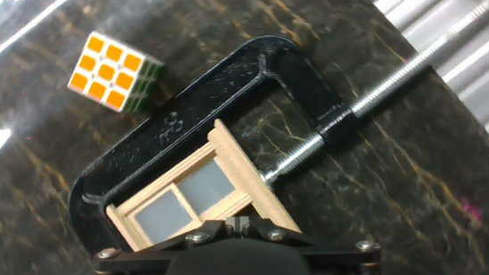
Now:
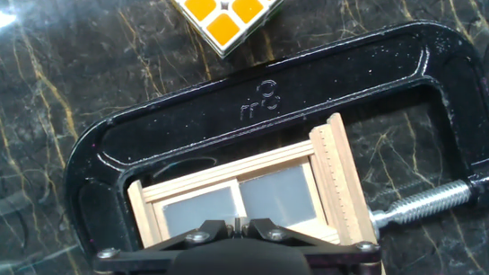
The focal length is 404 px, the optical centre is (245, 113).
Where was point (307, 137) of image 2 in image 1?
[207, 140]
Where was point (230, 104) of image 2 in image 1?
[152, 137]
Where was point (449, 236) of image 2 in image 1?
[331, 171]
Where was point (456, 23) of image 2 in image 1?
[280, 27]
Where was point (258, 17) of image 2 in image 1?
[134, 83]
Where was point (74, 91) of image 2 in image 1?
[59, 163]
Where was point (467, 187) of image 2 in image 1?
[319, 135]
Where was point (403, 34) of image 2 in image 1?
[244, 51]
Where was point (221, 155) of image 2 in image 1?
[158, 171]
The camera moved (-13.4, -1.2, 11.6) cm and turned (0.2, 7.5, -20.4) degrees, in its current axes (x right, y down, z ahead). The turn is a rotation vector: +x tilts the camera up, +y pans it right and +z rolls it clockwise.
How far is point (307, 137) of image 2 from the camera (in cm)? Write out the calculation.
Match in image 1: (207, 140)
Lens distortion: small
With the camera's turn undone = (207, 140) rotated by (-0.2, -7.5, 20.4) degrees = (146, 117)
Shift in x = 146 − 307 = -161 px
Pixels from centre = 146 − 245 = -99 px
Depth = (focal length × move right − pixels from centre × move ahead) / shift = (404 × (-13.4) − (-99) × 11.6) / (-161) = (-5413.6 − (-1148.4)) / (-161) = -4265.2 / (-161) = 26.5 cm
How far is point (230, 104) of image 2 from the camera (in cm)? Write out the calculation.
Match in image 1: (152, 137)
Lens distortion: small
With the camera's turn undone = (152, 137) rotated by (-0.2, -7.5, 20.4) degrees = (92, 94)
Shift in x = 92 − 230 = -138 px
Pixels from centre = 92 − 245 = -153 px
Depth = (focal length × move right − pixels from centre × move ahead) / shift = (404 × (-13.4) − (-153) × 11.6) / (-138) = (-5413.6 − (-1774.8)) / (-138) = -3638.8 / (-138) = 26.4 cm
